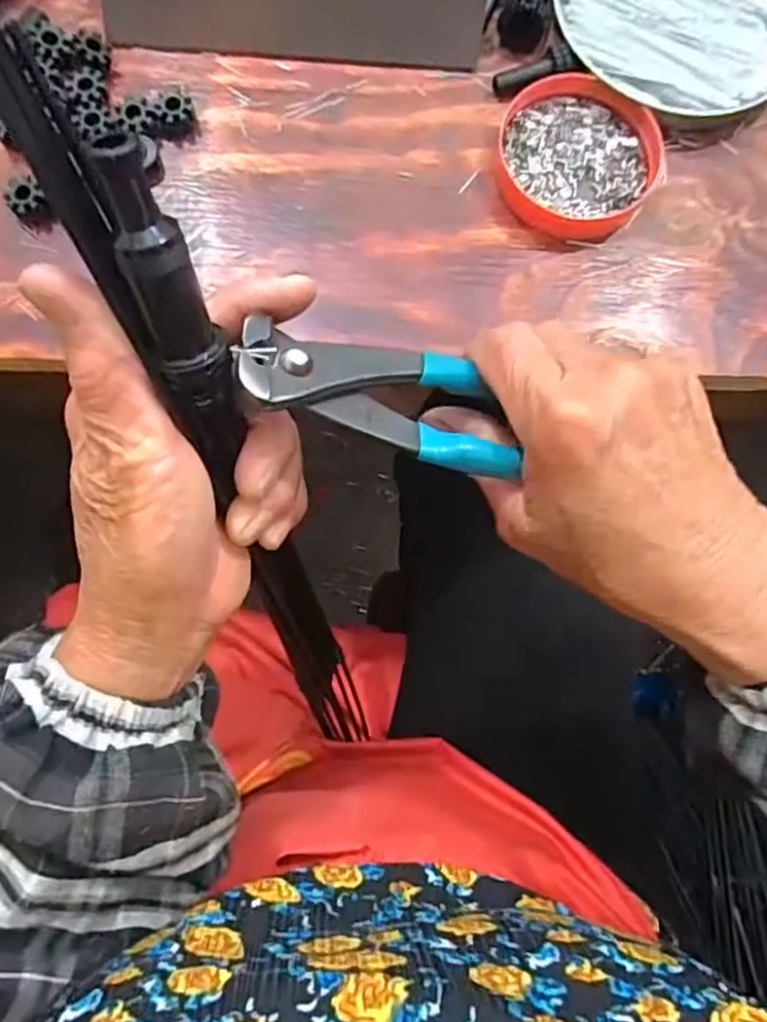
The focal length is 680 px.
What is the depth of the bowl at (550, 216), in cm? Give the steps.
Edge pixels: (496, 161), (665, 161)
Real span ≈ 8.5 cm
Apparent span = 665 - 496 = 169 px
Depth = focal length * real span / apparent span = 680 * 8.5 / 169 = 34.2 cm
